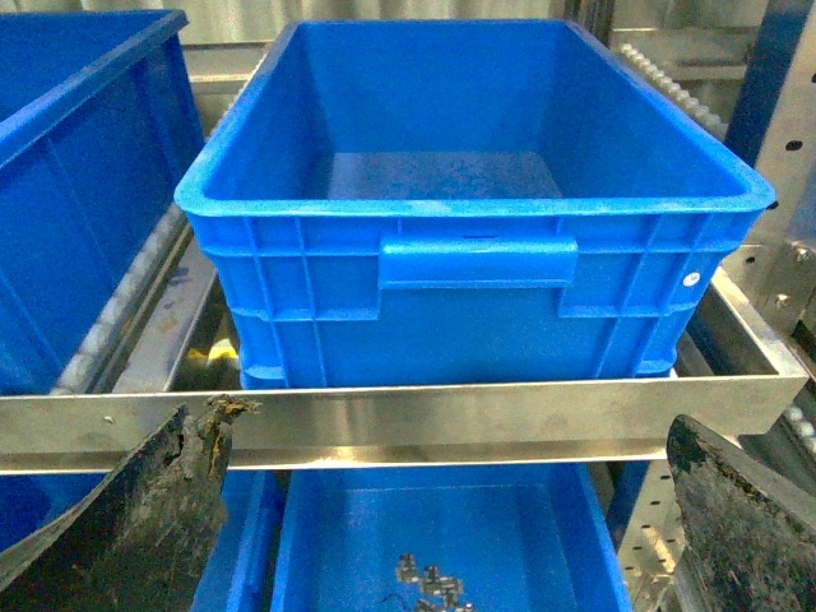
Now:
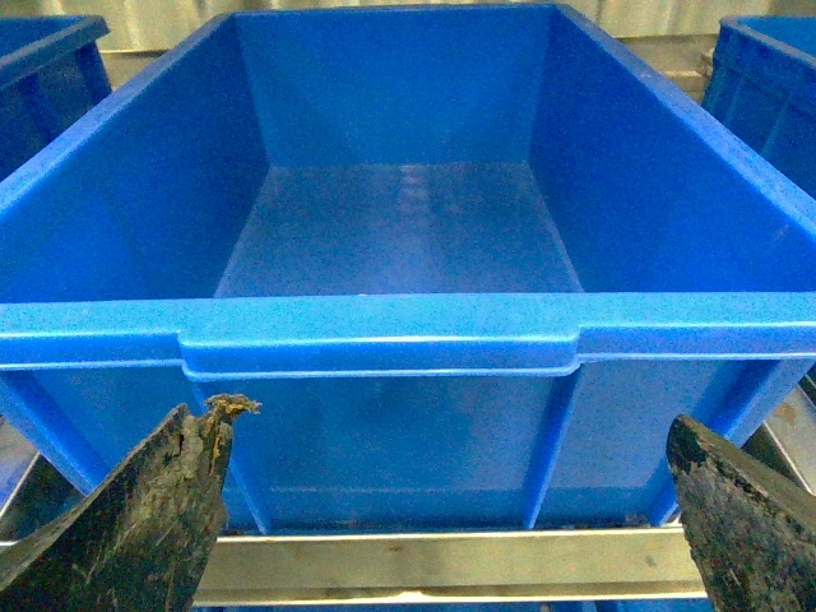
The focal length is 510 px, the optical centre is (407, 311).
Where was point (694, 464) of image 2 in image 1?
on the gripper
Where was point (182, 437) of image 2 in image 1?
on the gripper
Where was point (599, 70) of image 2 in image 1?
[598, 74]
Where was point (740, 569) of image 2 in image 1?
on the gripper
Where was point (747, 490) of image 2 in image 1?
on the gripper
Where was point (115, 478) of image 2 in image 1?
on the gripper
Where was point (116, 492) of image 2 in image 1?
on the gripper
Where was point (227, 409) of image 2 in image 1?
on the gripper
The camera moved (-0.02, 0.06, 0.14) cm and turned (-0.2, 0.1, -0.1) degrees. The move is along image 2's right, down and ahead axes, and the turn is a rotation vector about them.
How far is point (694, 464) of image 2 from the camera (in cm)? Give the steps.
Same point in image 1: it moves with the camera, so can't triangulate
Depth by eye ≈ 9.0 cm
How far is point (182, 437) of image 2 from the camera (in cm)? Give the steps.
Same point in image 1: it moves with the camera, so can't triangulate
Depth by eye ≈ 8.6 cm
